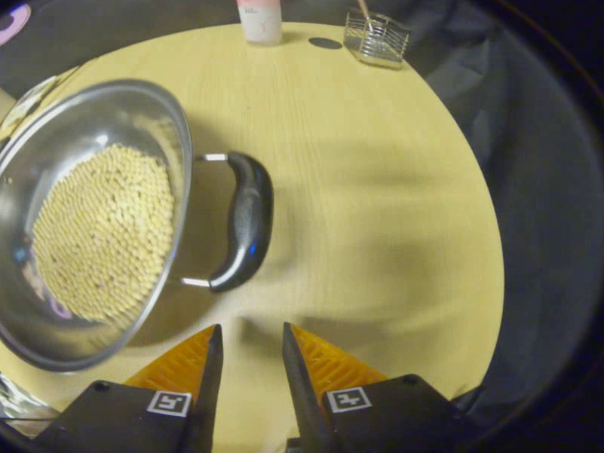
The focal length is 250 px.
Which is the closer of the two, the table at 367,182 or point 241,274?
point 241,274
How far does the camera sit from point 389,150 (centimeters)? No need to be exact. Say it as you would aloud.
twenty-three centimetres
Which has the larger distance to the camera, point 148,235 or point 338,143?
point 338,143
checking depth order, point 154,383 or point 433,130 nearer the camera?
point 154,383
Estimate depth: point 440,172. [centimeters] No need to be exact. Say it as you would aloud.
twenty-three centimetres
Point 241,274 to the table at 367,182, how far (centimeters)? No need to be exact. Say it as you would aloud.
sixteen centimetres
